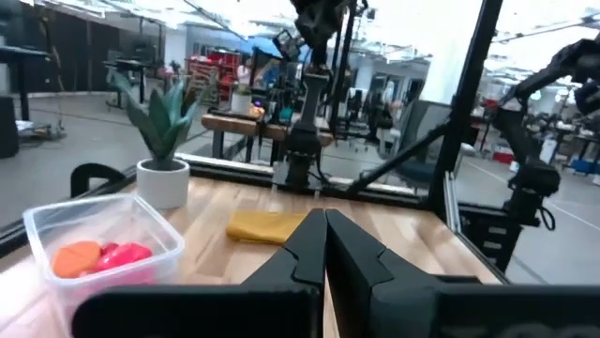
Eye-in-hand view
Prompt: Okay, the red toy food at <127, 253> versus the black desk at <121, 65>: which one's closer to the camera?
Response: The red toy food.

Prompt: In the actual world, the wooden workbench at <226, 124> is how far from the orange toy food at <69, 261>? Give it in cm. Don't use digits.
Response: One hundred sixty centimetres.

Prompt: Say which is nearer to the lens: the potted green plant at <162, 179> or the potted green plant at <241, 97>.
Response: The potted green plant at <162, 179>.

